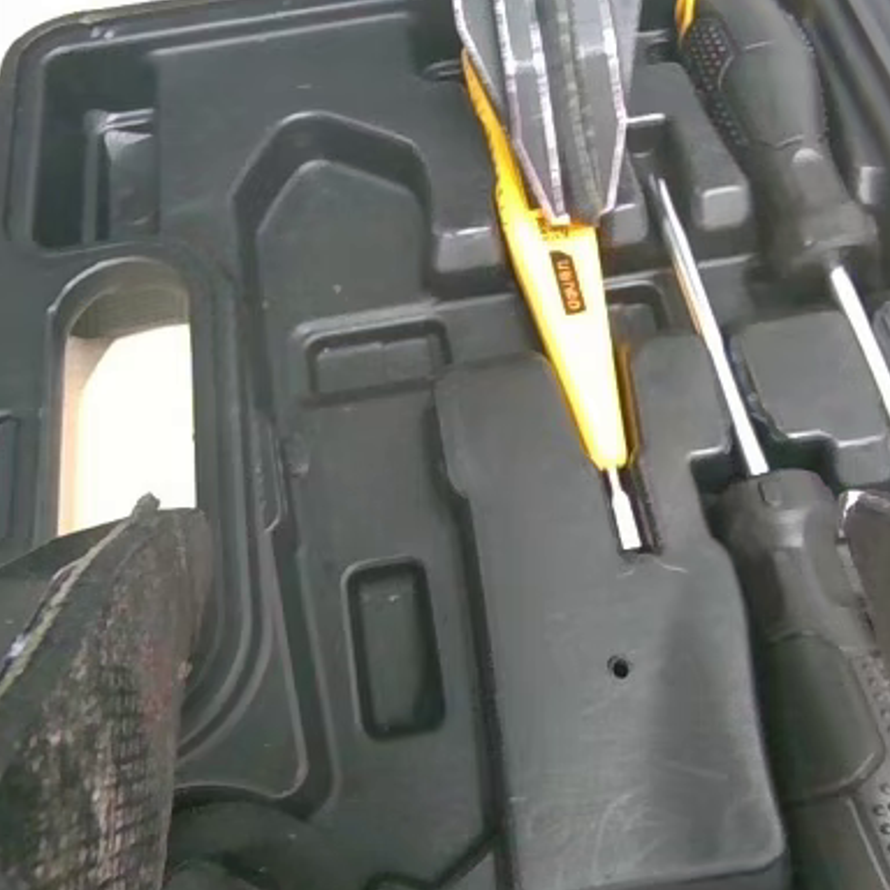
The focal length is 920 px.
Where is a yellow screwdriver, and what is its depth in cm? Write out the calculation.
Position in the image: (573, 323)
Endpoints: (532, 310), (600, 288)
Apparent size = sqrt((600 - 532)**2 + (310 - 288)**2) = 71 px
True size ~ 1.3 cm
Depth = focal length * true size / apparent size = 920 * 1.3 / 71 = 16.8 cm
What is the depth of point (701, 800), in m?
0.133
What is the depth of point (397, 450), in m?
0.170
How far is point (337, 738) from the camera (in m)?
0.146
